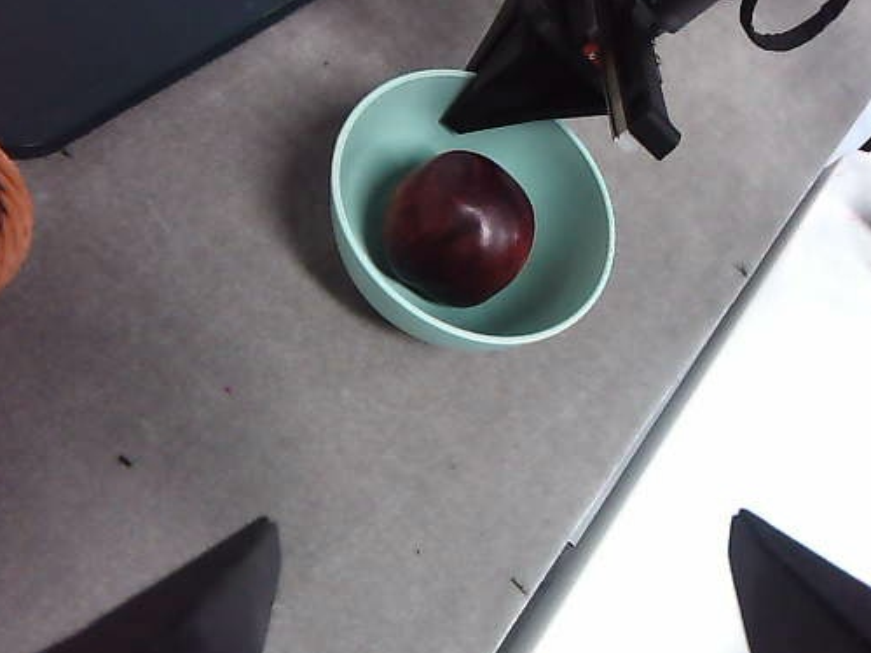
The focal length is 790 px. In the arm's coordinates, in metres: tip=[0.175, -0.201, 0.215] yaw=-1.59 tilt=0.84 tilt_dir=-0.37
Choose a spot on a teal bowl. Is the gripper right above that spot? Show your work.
Teal bowl: pixel (391, 133)
Spot straight below the gripper: (316, 630)
Offset right in the picture ≈ 0.006 m
Offset up in the picture ≈ 0.195 m
Picture right, in the arm's axes = (cos(yaw), sin(yaw)) = (cos(-1.59), sin(-1.59)) = (-0.019, -1.000)
Picture up, in the arm's axes = (-sin(yaw), cos(yaw)) = (1.000, -0.019)
Move = offset right · picture right + offset up · picture up = 0.006 · (-0.019, -1.000) + 0.195 · (1.000, -0.019) = (0.195, -0.010) m
Target = tip + move = (0.175, -0.201) + (0.195, -0.010) = (0.370, -0.211) m
Distance to move = √(0.195² + (-0.010)²) = 0.195 m
Lined up (within 0.02 m)? 0.195 ≥ 0.02, so no
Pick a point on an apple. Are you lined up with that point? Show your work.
Apple: pixel (461, 222)
Spot straight below the gripper: (316, 630)
Offset right in the picture ≈ 0.031 m
Offset up in the picture ≈ 0.144 m
Picture right, in the arm's axes = (cos(yaw), sin(yaw)) = (cos(-1.59), sin(-1.59)) = (-0.019, -1.000)
Picture up, in the arm's axes = (-sin(yaw), cos(yaw)) = (1.000, -0.019)
Move = offset right · picture right + offset up · picture up = 0.031 · (-0.019, -1.000) + 0.144 · (1.000, -0.019) = (0.143, -0.034) m
Target = tip + move = (0.175, -0.201) + (0.143, -0.034) = (0.318, -0.235) m
Distance to move = √(0.143² + (-0.034)²) = 0.147 m
Lined up (within 0.02 m)? 0.147 ≥ 0.02, so no
